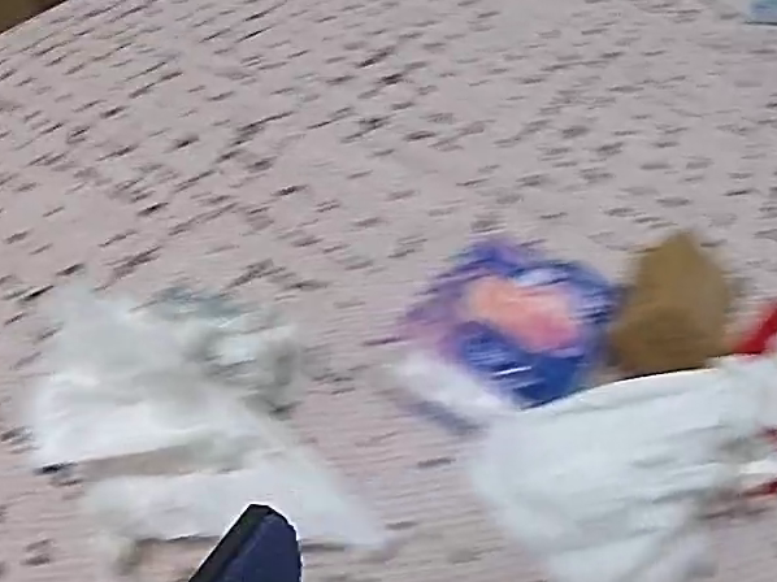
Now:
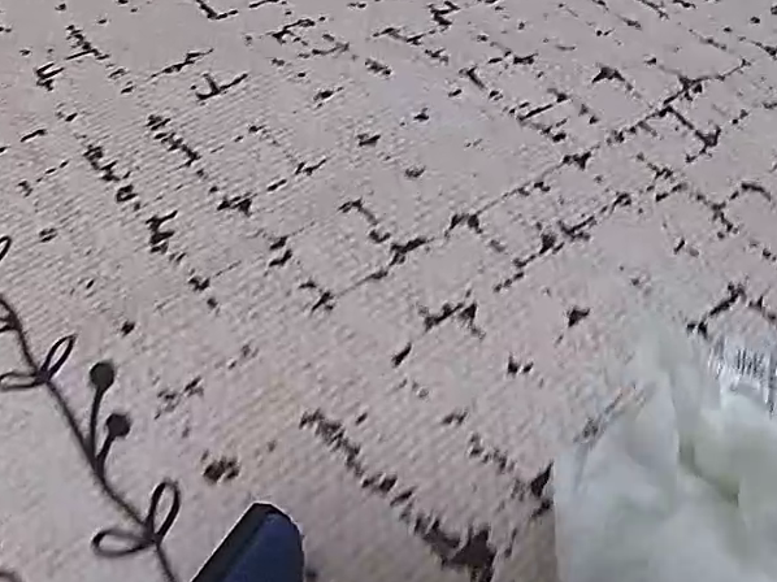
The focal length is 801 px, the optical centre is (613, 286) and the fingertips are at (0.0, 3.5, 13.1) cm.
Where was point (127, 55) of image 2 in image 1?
out of view
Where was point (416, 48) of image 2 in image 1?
[53, 167]
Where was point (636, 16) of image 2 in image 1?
[222, 91]
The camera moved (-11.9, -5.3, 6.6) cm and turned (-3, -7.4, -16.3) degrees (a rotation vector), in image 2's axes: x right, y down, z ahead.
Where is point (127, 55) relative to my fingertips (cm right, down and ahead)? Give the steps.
In image 1: out of view, so can't triangulate
Estimated depth ~ 20.4 cm
Right of the camera ~ -14.8 cm
Down from the camera ~ -7.0 cm
Offset = (right, down, depth) - fingertips = (-14.8, -7.0, 20.4) - (0.0, 3.5, 13.1) = (-14.8, -10.5, 7.3) cm
Between the fingers? no
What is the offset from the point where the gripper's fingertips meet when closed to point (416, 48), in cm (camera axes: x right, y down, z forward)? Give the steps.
In image 1: (53, 167)
Lens distortion: too large to triangulate
Estimated depth ~ 24.6 cm
Right of the camera ~ -6.4 cm
Down from the camera ~ -7.7 cm
Offset = (right, down, depth) - fingertips = (-6.4, -7.7, 24.6) - (0.0, 3.5, 13.1) = (-6.4, -11.2, 11.5) cm
Between the fingers? no
